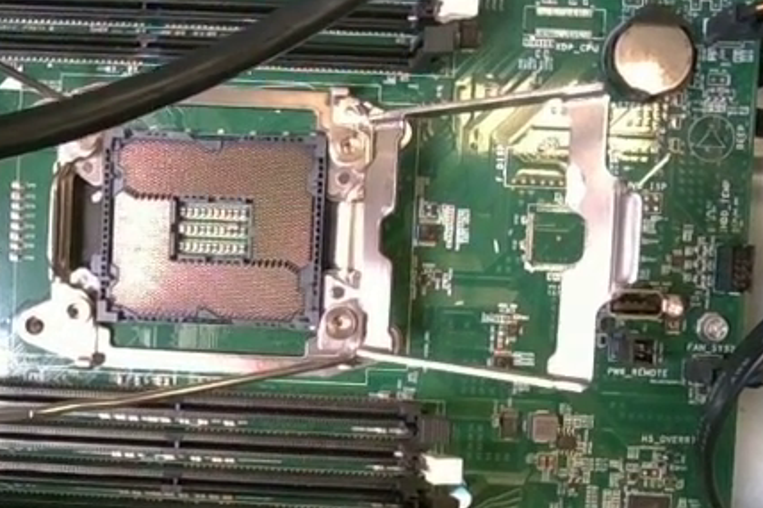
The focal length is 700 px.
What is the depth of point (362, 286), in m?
0.183
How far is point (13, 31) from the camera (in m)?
0.188
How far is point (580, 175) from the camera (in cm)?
14.1
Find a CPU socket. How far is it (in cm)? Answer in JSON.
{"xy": [179, 227], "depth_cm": 18.9}
